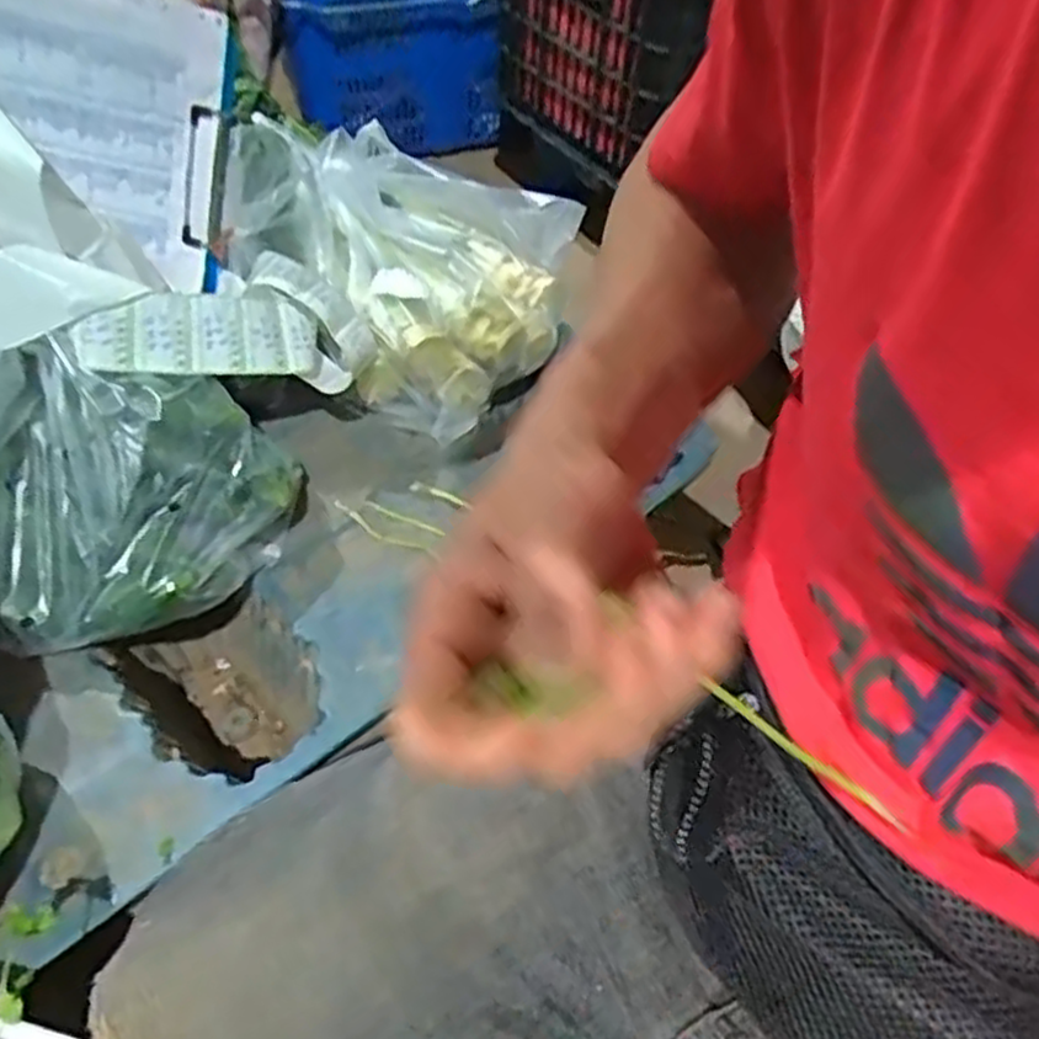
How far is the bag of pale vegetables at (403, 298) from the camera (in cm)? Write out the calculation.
Edges: (223, 203), (558, 342)
True size ≈ 37.1 cm
Size in the image = sqrt((558 - 223)^2 + (342 - 203)^2) = 363 px
Focal length ≈ 900 px
Depth = focal length * true size / size in the image = 900 * 37.1 / 363 = 92.0 cm
